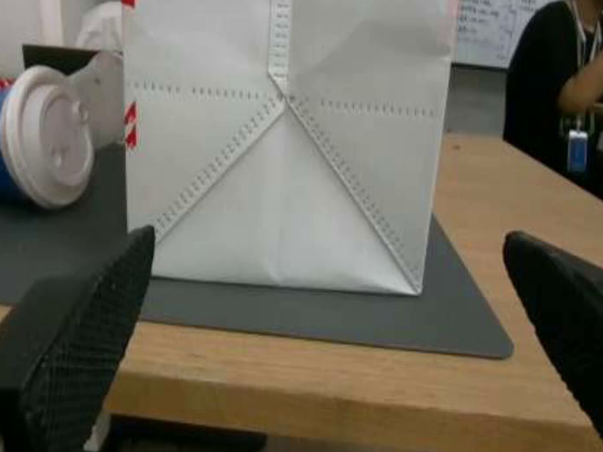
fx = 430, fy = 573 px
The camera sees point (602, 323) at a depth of 3.4 in.
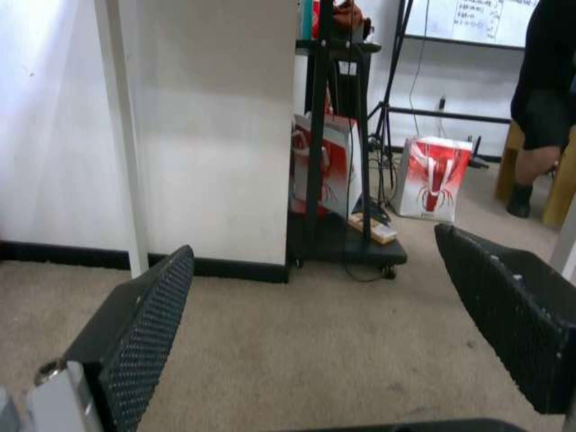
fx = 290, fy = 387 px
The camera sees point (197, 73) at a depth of 30.2 in.
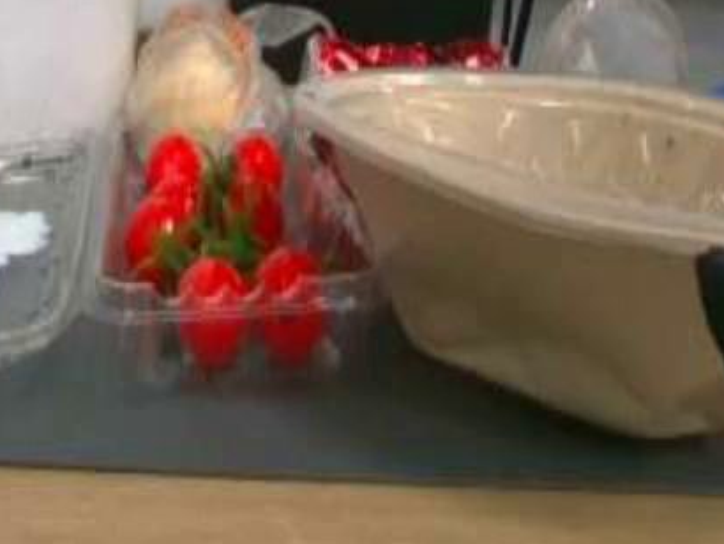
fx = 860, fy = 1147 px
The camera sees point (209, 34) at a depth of 19.2 in.
